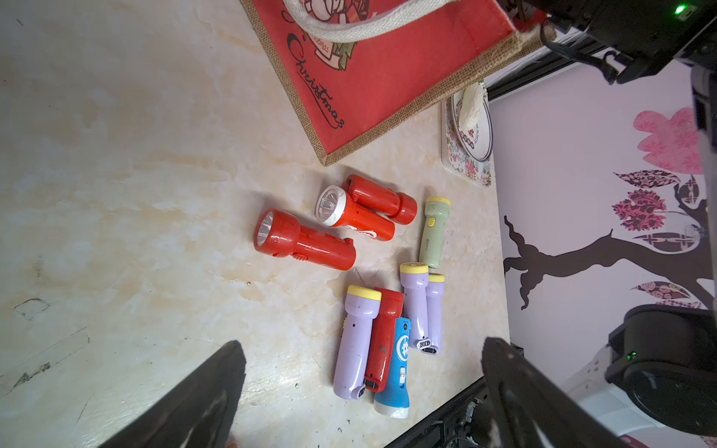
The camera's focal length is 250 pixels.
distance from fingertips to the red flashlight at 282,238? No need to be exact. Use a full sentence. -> The separation between the fingertips and the red flashlight at 282,238 measures 176 mm.
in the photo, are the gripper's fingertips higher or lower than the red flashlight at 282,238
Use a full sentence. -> The gripper's fingertips are lower in the photo.
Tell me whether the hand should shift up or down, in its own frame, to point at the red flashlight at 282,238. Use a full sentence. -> For pointing at the red flashlight at 282,238, the required vertical shift in the gripper's frame is down.
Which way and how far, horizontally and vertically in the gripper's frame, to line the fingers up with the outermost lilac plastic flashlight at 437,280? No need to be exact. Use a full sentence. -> The sideways and vertical offset from the gripper's axis to the outermost lilac plastic flashlight at 437,280 is 126 mm to the right and 193 mm down.
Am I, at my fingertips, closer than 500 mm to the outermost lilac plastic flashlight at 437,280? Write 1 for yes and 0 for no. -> 1
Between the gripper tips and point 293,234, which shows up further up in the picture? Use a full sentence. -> In the picture, point 293,234 appears further up.
